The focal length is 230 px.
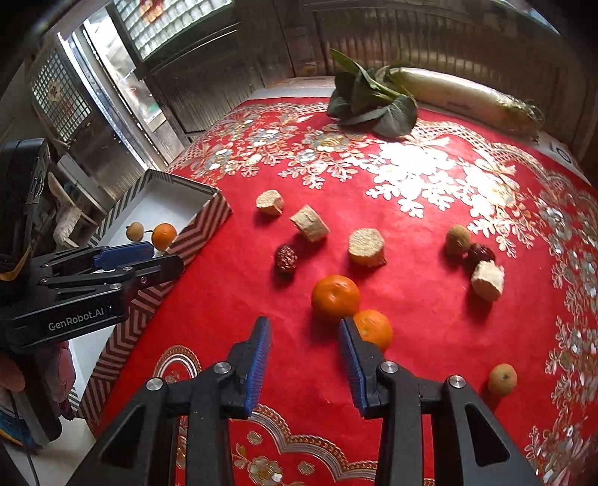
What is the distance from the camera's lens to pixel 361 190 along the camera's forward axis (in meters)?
0.220

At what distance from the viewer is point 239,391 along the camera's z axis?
6.9 cm

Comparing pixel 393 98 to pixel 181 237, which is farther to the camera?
pixel 393 98

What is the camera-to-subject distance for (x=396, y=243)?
0.604ft

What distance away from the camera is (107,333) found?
0.678 ft

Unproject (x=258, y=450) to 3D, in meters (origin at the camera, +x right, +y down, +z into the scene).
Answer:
(-0.031, 0.136, 0.128)

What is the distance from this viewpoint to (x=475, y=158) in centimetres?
20.8

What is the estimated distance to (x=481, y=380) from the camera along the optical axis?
0.115m

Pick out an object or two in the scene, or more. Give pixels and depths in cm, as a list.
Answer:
- loose oranges [335, 297]: 14.7 cm

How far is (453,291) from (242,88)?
84.7 cm

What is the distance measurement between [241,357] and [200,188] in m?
0.220

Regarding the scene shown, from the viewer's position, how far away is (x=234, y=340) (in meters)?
0.176

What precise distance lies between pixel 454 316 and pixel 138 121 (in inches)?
84.86

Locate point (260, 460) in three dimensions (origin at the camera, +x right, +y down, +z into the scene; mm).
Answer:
(-30, 143, 124)

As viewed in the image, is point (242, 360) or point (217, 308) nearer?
point (242, 360)

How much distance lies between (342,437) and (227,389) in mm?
106

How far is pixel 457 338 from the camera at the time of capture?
13.6 centimetres
